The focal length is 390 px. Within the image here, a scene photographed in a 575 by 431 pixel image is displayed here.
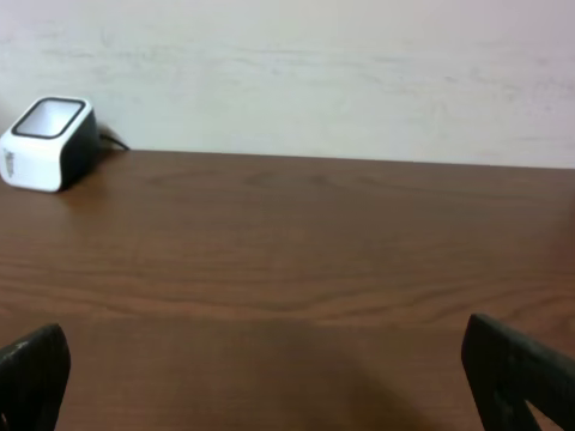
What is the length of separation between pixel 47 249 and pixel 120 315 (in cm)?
13.1

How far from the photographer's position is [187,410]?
0.820 ft

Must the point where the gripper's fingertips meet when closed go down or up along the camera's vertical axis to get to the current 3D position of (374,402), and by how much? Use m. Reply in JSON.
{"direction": "down", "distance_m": 0.094}

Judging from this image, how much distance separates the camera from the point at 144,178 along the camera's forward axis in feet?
1.70

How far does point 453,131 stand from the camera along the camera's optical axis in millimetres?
621

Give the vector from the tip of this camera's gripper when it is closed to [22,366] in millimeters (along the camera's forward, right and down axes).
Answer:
(-22, -45, -4)

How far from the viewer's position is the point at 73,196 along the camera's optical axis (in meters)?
0.46

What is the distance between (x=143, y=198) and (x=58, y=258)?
0.14 metres

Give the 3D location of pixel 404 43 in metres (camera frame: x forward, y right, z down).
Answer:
(0.549, 0.161, -0.238)

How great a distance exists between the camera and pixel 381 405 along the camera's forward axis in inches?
10.60

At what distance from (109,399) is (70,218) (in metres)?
0.25

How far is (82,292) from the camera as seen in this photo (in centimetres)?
32.8

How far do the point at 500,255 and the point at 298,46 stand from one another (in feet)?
1.20

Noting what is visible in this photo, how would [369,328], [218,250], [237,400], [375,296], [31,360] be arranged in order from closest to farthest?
[31,360] → [237,400] → [369,328] → [375,296] → [218,250]

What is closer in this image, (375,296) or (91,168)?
(375,296)

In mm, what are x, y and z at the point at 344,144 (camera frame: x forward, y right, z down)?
(618, 88, -112)

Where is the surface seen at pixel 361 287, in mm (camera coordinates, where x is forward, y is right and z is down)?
(370, 68, 68)

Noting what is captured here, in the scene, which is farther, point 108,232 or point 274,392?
point 108,232

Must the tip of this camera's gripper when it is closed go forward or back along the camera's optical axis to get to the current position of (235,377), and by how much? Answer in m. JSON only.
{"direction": "forward", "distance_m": 0.180}

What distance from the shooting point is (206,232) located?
0.42 meters

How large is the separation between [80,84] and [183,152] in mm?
177

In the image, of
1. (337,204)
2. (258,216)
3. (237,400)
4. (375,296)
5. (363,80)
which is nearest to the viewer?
(237,400)

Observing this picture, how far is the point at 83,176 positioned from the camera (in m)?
0.51

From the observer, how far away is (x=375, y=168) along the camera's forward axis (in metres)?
0.61

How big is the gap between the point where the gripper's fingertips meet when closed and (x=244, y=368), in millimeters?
204

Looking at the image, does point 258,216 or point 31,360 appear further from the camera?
point 258,216

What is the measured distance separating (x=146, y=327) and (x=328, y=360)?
14.5 cm
